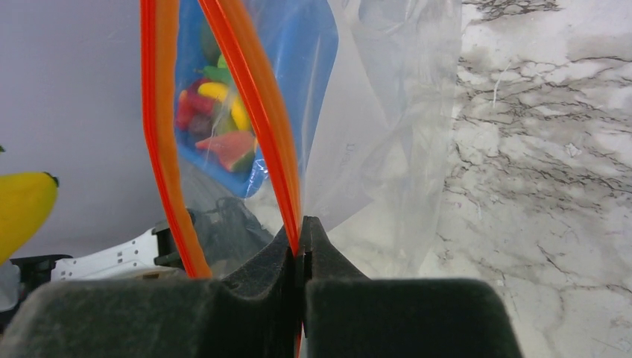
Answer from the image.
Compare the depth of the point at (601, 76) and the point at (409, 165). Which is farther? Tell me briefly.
The point at (409, 165).

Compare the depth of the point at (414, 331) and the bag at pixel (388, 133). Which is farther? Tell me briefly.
The bag at pixel (388, 133).

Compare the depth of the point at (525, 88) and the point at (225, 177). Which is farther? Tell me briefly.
The point at (225, 177).

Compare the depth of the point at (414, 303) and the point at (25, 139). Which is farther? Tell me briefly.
The point at (25, 139).

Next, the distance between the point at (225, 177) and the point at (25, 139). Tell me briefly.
~43.1 cm

